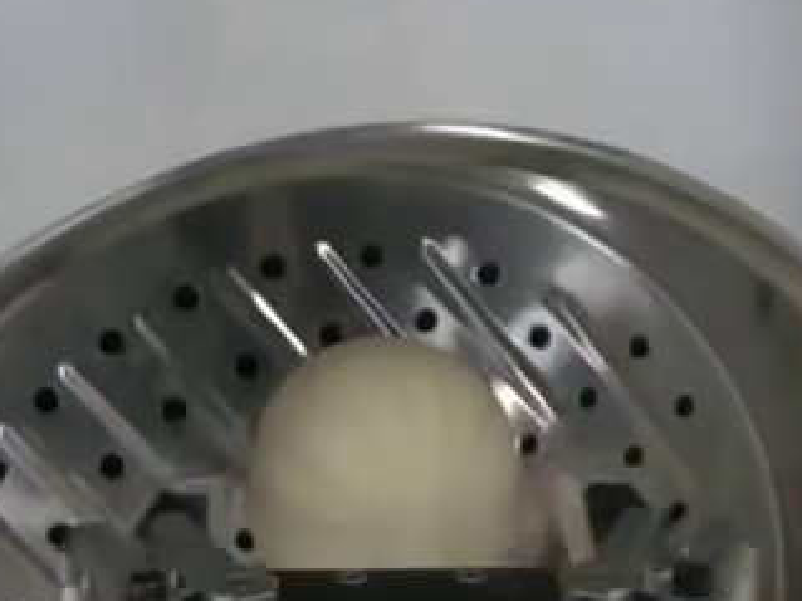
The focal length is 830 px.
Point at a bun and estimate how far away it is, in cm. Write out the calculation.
Location: (380, 453)
Opposite edges: (251, 456), (517, 450)
Span in pixels = √((517 − 251)² + (456 − 450)²) = 266 px
Real span ≈ 7.8 cm
Depth = focal length × real span ÷ span in pixels = 830 × 7.8 ÷ 266 = 24.3 cm
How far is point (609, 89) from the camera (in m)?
0.40
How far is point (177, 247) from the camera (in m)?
0.22
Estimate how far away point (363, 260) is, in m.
0.23
